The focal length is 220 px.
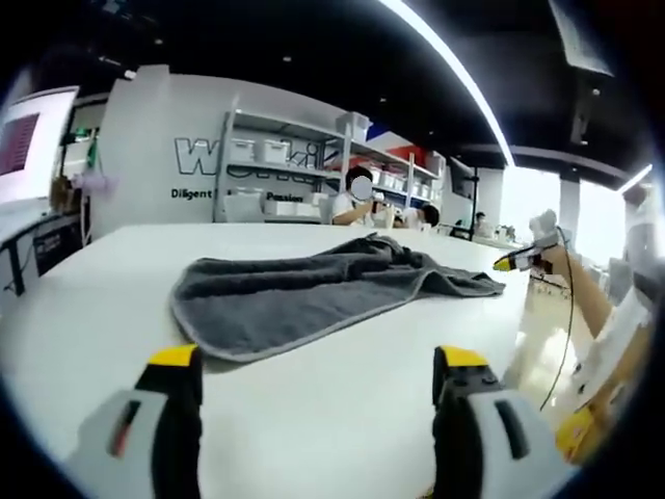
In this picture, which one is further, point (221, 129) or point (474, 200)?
point (221, 129)

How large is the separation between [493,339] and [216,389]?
0.333 meters

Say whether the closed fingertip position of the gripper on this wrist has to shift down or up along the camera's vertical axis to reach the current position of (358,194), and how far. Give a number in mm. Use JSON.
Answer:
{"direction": "up", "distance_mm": 545}

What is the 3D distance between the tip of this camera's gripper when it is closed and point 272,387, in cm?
8.1

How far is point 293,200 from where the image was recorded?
3.060 m

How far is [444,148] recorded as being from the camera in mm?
4625

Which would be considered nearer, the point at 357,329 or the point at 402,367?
the point at 402,367

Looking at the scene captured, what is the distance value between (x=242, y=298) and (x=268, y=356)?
0.390 feet

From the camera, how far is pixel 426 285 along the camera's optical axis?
0.409m

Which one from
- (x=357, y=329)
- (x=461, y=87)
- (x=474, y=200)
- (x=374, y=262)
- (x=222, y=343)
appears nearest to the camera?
(x=222, y=343)

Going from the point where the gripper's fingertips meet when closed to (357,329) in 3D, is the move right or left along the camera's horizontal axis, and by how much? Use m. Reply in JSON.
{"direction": "right", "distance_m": 0.039}

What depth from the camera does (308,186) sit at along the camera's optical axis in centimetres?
314.0

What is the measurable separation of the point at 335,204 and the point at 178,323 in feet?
5.728

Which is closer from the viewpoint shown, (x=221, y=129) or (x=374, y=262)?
(x=374, y=262)

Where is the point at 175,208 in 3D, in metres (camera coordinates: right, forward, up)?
(-1.830, 2.116, 0.496)

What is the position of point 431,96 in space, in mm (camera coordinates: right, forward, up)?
(1676, 2605, 2493)

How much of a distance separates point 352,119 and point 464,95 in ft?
6.520

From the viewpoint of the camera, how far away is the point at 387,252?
0.466 m

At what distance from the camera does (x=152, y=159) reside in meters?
1.757

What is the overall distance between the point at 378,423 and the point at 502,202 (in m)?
6.688

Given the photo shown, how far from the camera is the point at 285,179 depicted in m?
2.903

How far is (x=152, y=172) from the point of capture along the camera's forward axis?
1.804 meters

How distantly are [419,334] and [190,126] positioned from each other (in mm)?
2934

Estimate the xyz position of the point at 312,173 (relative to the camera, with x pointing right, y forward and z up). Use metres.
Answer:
(-0.188, 2.434, 0.892)

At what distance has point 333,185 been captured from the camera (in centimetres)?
330.5

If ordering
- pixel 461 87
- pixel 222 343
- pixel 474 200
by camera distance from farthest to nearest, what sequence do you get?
1. pixel 461 87
2. pixel 474 200
3. pixel 222 343

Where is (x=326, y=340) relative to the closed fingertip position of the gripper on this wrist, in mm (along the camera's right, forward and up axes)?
(1, 107, -51)
